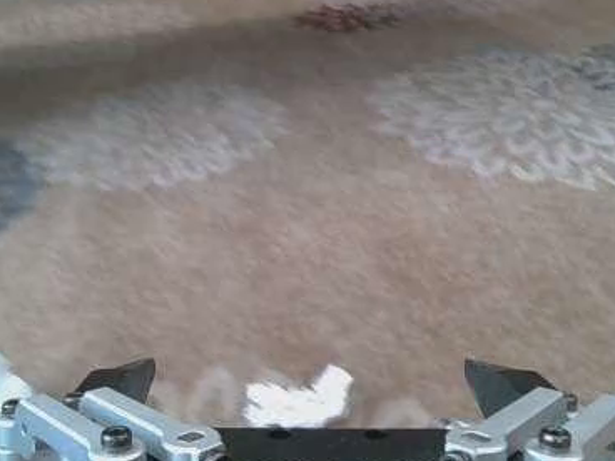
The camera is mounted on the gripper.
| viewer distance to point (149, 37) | 1190 mm |
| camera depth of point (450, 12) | 1258 mm |
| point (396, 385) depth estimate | 448 mm |
